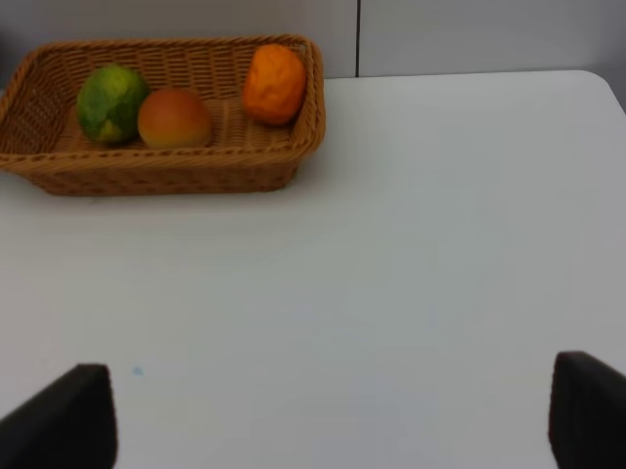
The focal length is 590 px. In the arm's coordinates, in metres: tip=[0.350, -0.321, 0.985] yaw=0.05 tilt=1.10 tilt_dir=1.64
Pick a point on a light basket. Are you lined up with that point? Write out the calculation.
Light basket: at (156, 170)
Going straight down, the gripper lands: below the image
Gap right in the image ≈ -0.145 m
Gap up in the image ≈ 0.320 m
Image right, in the arm's axes = (cos(yaw), sin(yaw)) = (cos(0.05), sin(0.05)) = (0.999, 0.050)
Image up, in the arm's axes = (-sin(yaw), cos(yaw)) = (-0.050, 0.999)
Move = gap right · image right + gap up · image up = -0.145 · (0.999, 0.050) + 0.320 · (-0.050, 0.999) = (-0.161, 0.312) m
Target = tip + move = (0.350, -0.321) + (-0.161, 0.312) = (0.189, -0.009) m
Distance to move = √((-0.161)² + 0.312²) = 0.351 m
Lined up (within 0.02 m)? 0.351 ≥ 0.02, so no
